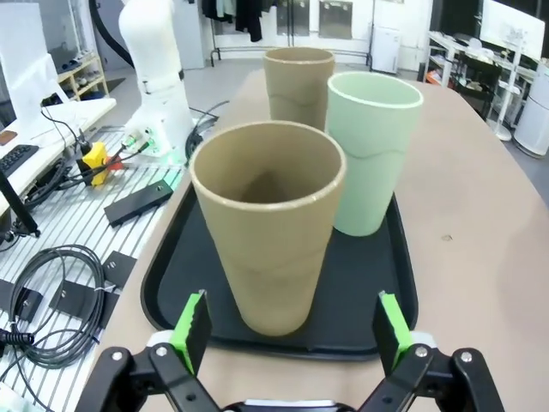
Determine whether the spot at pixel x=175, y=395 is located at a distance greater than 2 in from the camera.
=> yes
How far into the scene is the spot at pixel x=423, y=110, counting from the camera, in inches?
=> about 23.6 in
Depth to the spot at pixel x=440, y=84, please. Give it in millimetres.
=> about 2541 mm
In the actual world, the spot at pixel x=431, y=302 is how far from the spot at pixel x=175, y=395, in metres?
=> about 0.274 m
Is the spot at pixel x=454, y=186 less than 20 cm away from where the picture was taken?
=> no
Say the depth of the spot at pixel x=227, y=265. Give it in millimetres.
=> about 191 mm
